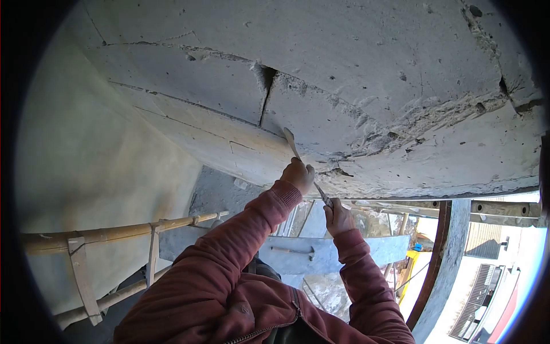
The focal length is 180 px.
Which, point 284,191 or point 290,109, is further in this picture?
point 284,191

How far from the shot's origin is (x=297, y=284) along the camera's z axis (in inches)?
78.86

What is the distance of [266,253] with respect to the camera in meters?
1.154

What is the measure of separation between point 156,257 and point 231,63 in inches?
35.82

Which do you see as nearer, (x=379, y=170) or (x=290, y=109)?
(x=290, y=109)

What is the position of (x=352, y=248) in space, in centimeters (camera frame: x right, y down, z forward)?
(16.3, 17.3, 37.1)

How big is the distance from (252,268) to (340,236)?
0.322 metres

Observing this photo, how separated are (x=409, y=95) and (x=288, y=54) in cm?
14.5

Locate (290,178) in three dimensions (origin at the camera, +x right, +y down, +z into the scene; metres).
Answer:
(0.015, 0.007, 0.395)

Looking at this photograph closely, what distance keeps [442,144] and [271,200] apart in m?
0.316

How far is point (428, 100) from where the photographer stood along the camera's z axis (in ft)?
0.441

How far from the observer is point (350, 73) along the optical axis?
0.161 meters

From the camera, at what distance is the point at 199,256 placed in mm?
232

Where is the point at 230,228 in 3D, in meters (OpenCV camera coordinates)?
(-0.095, 0.094, 0.297)

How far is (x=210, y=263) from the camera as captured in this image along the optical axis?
223 millimetres

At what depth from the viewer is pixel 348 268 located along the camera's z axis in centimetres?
36.0

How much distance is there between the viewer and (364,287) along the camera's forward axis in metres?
0.306

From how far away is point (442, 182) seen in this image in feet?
0.863

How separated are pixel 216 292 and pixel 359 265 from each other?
1.048 feet

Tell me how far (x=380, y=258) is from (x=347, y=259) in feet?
4.982
